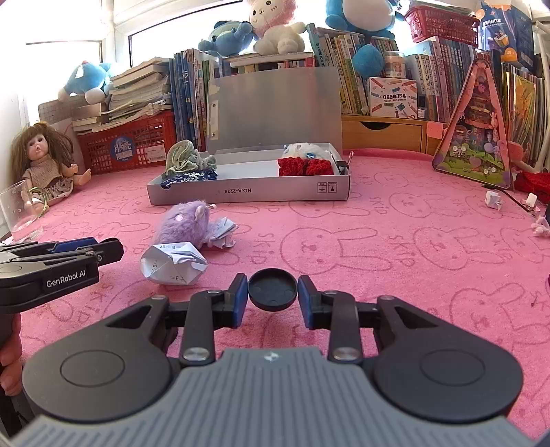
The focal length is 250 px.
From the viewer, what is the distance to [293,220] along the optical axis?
30.1cm

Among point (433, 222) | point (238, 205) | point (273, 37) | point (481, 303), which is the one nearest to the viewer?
point (481, 303)

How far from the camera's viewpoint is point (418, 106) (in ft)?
1.634

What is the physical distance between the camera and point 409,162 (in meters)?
0.504

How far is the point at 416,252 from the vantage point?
224mm

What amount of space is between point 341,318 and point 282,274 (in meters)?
0.082

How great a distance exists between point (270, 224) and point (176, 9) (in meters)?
0.870

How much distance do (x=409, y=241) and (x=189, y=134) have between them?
57.6 centimetres

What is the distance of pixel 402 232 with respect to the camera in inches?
10.19

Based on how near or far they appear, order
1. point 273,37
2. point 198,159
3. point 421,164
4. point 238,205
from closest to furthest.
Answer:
point 238,205
point 198,159
point 421,164
point 273,37

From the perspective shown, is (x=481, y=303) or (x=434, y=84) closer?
(x=481, y=303)

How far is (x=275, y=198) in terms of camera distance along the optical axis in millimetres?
349

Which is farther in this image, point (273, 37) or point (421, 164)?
point (273, 37)

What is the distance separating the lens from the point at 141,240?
28.3 cm

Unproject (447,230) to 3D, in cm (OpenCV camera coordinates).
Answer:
(20.8, 1.4, 25.3)

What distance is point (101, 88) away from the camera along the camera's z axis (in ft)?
1.891

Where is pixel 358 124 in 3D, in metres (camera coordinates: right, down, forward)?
(0.201, -0.219, 0.544)

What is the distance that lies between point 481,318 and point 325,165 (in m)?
0.276

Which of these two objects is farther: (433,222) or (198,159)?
(198,159)

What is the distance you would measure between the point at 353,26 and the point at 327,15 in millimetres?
75

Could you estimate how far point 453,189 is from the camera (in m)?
0.356

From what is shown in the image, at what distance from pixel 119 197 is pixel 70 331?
34.2 centimetres

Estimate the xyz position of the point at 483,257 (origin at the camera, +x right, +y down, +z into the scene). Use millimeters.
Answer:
(221, 41, 198)
